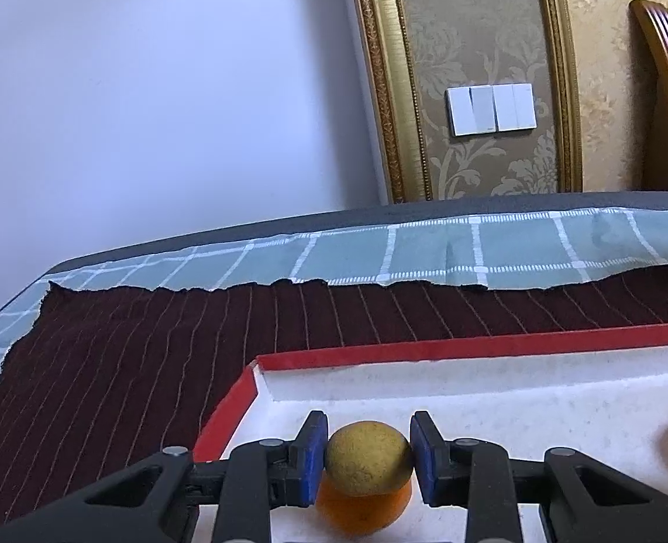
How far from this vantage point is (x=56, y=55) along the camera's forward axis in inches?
28.03

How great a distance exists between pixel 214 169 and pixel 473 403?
2.444 ft

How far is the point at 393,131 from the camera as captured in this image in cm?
73.2

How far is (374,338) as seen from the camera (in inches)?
12.05

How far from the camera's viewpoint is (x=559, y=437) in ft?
0.62

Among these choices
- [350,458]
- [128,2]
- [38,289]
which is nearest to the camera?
[350,458]

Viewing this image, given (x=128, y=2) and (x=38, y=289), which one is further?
(x=128, y=2)

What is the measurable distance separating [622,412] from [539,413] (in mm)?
48

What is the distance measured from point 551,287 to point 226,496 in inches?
11.95

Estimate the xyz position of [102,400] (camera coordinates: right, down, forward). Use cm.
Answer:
(-18.7, 9.7, 30.3)

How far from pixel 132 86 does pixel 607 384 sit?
0.90 metres

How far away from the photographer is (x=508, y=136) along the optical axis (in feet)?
2.49

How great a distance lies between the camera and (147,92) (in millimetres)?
769

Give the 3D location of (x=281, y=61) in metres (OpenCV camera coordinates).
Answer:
(-0.105, -0.401, 0.766)

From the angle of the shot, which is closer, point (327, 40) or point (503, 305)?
point (503, 305)

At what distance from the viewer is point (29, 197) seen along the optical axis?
0.82 metres

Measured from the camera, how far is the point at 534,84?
72.3cm

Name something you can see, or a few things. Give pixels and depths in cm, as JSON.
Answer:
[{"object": "orange", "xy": [367, 513], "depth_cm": 15.9}, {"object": "white tray", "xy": [548, 390], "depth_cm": 21.9}, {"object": "round tan fruit", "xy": [368, 457], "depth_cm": 12.3}]
